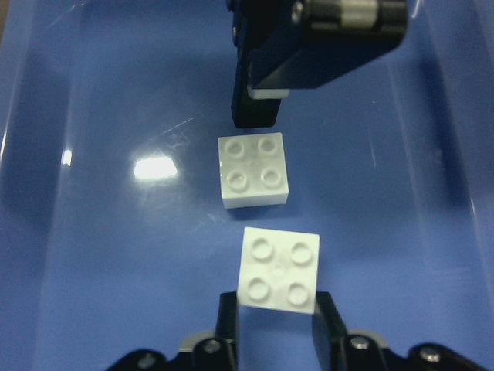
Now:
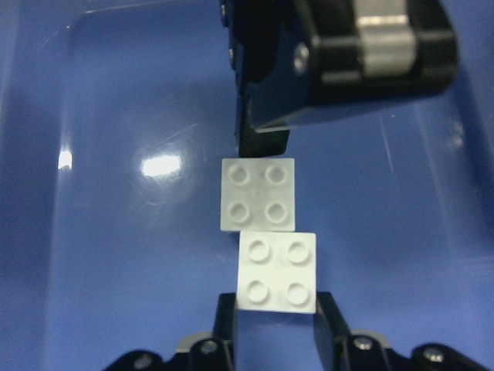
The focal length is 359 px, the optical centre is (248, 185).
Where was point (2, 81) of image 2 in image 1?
[19, 49]
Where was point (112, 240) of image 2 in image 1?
[110, 204]
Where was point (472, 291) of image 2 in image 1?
[435, 268]
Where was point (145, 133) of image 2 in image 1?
[148, 109]
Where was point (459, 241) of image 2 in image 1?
[427, 223]
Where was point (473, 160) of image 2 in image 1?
[444, 153]
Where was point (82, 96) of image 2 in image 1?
[91, 71]
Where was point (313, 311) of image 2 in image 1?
moved
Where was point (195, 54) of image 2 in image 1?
[200, 41]
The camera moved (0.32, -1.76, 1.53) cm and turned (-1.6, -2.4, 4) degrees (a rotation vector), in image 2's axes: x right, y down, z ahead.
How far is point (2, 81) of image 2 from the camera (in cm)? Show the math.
Match in image 1: (19, 49)
Lens distortion: small
Without the rotation = (19, 49) rotated by (1.6, 2.4, -4) degrees = (28, 57)
Disparity in x = 28 - 2 = 26 px
Pixels from centre = 28 - 248 = -220 px
Depth = (focal length · move right - pixels from centre · move ahead) / disparity = (359 · 0.32 - (-220) · 1.53) / 26 = (114.88 - (-336.6)) / 26 = 451.48 / 26 = 17.4 cm
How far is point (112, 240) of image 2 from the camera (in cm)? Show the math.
Match in image 1: (110, 204)
Lens distortion: small
Without the rotation = (110, 204) rotated by (1.6, 2.4, -4) degrees = (128, 203)
Disparity in y = 203 - 240 = -37 px
Pixels from centre = 203 - 185 = 18 px
Depth = (focal length · move down - pixels from centre · move ahead) / disparity = (359 · (-1.76) - 18 · 1.53) / (-37) = (-631.84 - 27.54) / (-37) = -659.38 / (-37) = 17.8 cm
